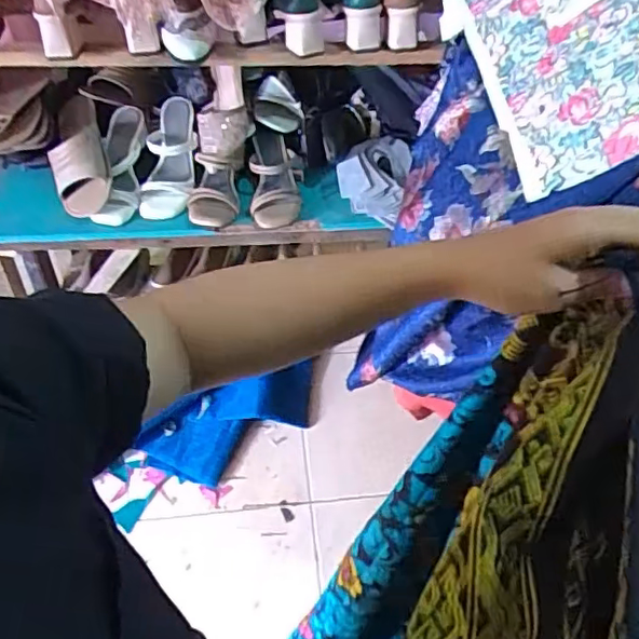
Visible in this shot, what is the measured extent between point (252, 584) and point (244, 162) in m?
0.860

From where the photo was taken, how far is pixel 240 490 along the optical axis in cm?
147.6

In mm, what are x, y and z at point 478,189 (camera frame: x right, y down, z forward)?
(194, -159, 784)

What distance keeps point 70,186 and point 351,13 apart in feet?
1.812

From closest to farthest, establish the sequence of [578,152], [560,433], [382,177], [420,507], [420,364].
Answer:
[560,433], [420,507], [578,152], [420,364], [382,177]

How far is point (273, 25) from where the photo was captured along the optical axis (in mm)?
1061

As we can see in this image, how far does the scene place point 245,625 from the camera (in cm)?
130.1

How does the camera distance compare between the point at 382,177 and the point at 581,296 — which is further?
the point at 382,177

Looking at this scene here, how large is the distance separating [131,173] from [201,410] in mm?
627

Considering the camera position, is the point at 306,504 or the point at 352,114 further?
the point at 306,504

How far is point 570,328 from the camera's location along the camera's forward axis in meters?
0.422

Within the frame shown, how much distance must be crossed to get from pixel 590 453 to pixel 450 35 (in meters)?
0.796

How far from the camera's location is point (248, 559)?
1.371 meters

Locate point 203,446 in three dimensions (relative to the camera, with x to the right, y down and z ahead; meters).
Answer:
(-0.275, 0.301, 1.523)

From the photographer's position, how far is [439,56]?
102.9cm

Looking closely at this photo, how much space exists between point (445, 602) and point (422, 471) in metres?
0.200

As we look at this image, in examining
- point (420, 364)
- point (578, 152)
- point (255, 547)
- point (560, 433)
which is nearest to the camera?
point (560, 433)

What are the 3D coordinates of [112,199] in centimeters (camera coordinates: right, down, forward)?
(-36.8, -21.4, 114.4)

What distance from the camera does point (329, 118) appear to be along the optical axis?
123.4cm

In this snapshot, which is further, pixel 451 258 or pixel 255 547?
pixel 255 547

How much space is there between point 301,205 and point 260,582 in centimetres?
79.0

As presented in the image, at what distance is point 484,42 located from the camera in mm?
837

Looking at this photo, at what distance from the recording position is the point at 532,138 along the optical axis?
72.4cm
